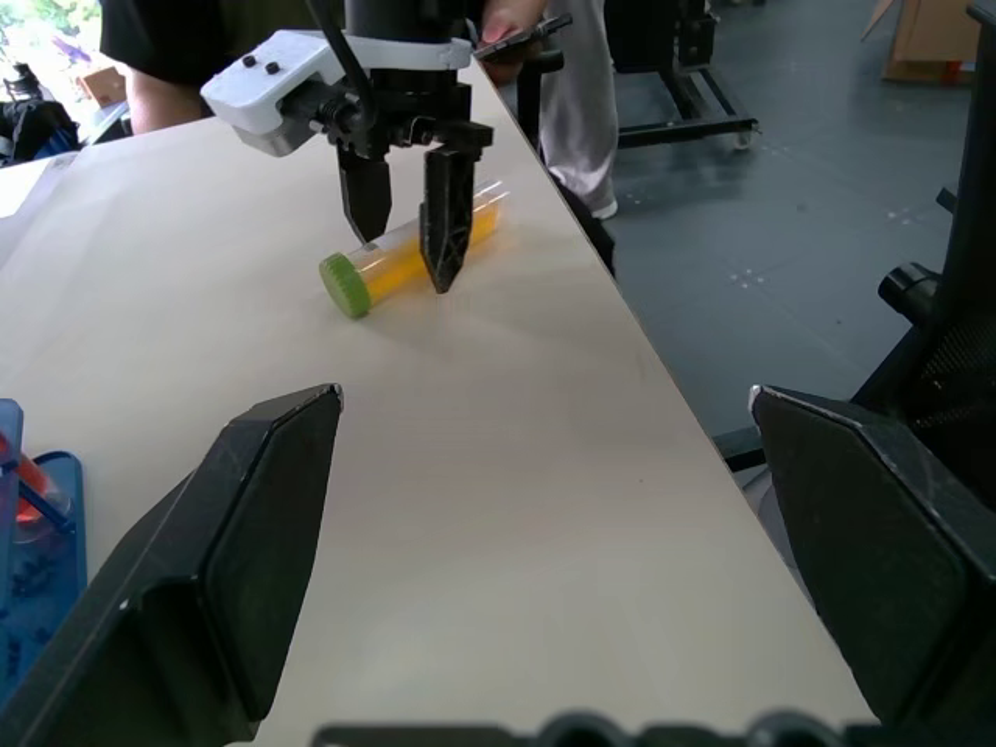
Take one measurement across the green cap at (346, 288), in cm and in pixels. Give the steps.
True span ≈ 3.7 cm
Opposite edges: (330, 256), (361, 317)
Span in pixels = √((361 - 330)² + (317 - 256)²) = 68 px
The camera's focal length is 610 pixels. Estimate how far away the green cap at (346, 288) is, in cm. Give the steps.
Distance = focal length × true span / span in pixels = 610 × 3.7 / 68 = 33.2 cm
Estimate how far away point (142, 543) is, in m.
0.061
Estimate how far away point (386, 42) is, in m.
0.255
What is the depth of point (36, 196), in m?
0.568
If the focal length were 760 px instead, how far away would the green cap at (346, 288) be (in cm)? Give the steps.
Distance = focal length × true span / span in pixels = 760 × 3.7 / 68 = 41.4 cm
